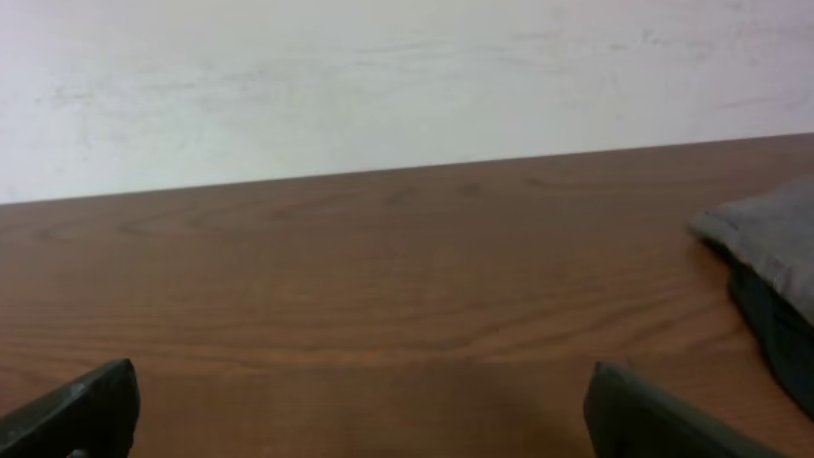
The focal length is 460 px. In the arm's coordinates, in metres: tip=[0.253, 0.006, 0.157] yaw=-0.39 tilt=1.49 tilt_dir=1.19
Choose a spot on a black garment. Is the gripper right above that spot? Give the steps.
Black garment: pixel (773, 330)
Spot straight below the gripper: below the picture
Error right in the picture: about 0.244 m
Error up in the picture: about 0.161 m
Picture right, in the arm's axes = (cos(yaw), sin(yaw)) = (cos(-0.39), sin(-0.39)) = (0.925, -0.380)
Picture up, in the arm's axes = (-sin(yaw), cos(yaw)) = (0.380, 0.925)
Move = error right * picture right + error up * picture up = 0.244 * (0.925, -0.380) + 0.161 * (0.380, 0.925) = (0.287, 0.056) m
New position = tip + move = (0.253, 0.006) + (0.287, 0.056) = (0.540, 0.062) m
Length of the move = sqrt(0.287^2 + 0.056^2) = 0.292 m
Lined up (within 0.02 m)? 0.292 >= 0.02, so no
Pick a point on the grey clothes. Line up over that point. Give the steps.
Grey clothes: pixel (772, 233)
Spot straight below the gripper: below the picture
Error right in the picture: about 0.292 m
Error up in the picture: about 0.235 m
Picture right, in the arm's axes = (cos(yaw), sin(yaw)) = (cos(-0.39), sin(-0.39)) = (0.925, -0.380)
Picture up, in the arm's axes = (-sin(yaw), cos(yaw)) = (0.380, 0.925)
Move = error right * picture right + error up * picture up = 0.292 * (0.925, -0.380) + 0.235 * (0.380, 0.925) = (0.359, 0.106) m
New position = tip + move = (0.253, 0.006) + (0.359, 0.106) = (0.612, 0.112) m
Length of the move = sqrt(0.359^2 + 0.106^2) = 0.374 m
Lined up to begin with (within 0.02 m)? 0.374 >= 0.02, so no
